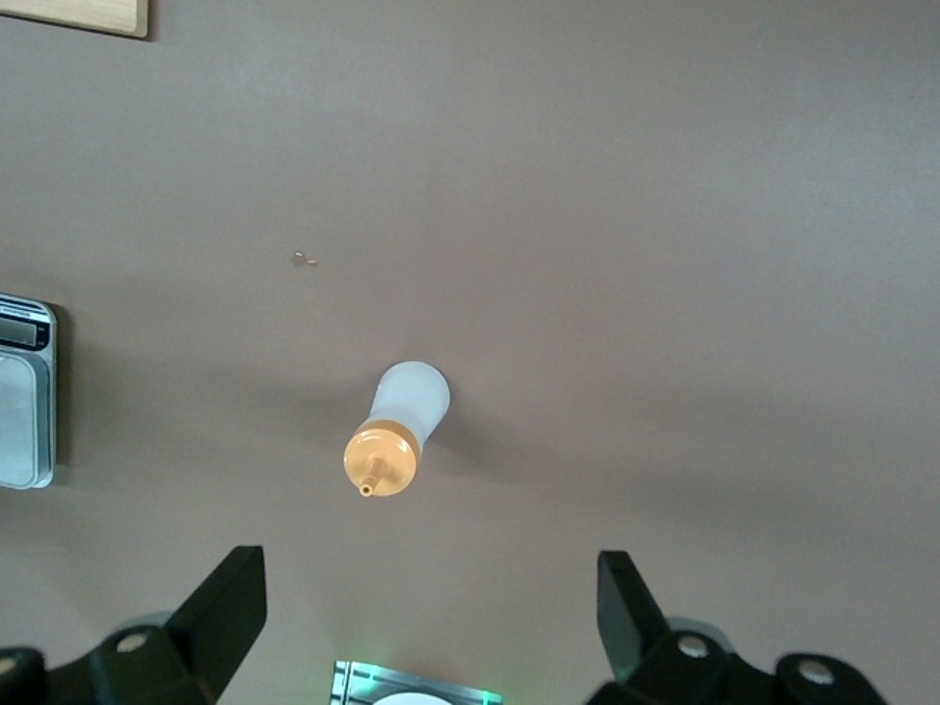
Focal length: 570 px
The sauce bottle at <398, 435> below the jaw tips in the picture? No.
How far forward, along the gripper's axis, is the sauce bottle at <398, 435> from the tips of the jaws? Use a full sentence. For the fingertips to be even with the sauce bottle at <398, 435>, the arm must advance 240 millimeters.
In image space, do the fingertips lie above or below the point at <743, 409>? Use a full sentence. In the frame, the fingertips are below the point at <743, 409>.
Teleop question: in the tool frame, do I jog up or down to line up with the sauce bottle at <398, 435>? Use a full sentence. For pointing at the sauce bottle at <398, 435>, the required vertical shift in the gripper's frame is down.
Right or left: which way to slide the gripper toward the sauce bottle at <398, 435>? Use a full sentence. Measured against the claw, the sauce bottle at <398, 435> lies left.
